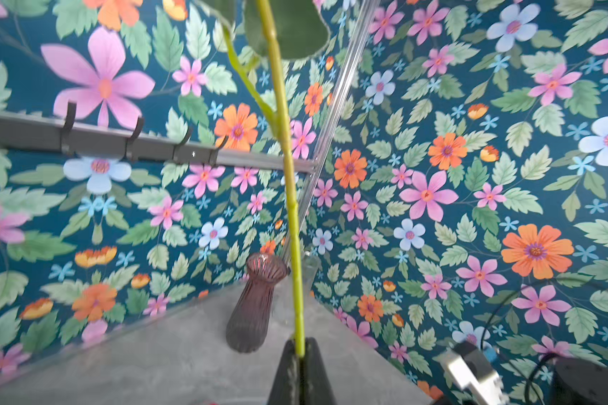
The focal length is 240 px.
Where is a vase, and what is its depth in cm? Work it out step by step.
Position in the image: (266, 268)
Opposite edges: (238, 351), (271, 255)
Size in the image = √((271 − 238)² + (351 − 255)²) = 102 px
Real size ≈ 23.0 cm
Distance = focal length × real size ÷ size in the image = 240 × 23.0 ÷ 102 = 54.1 cm
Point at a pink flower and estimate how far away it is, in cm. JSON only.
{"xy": [106, 90], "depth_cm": 35.9}
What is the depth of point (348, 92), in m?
0.78
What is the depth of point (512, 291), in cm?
58.5
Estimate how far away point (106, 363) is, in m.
0.46
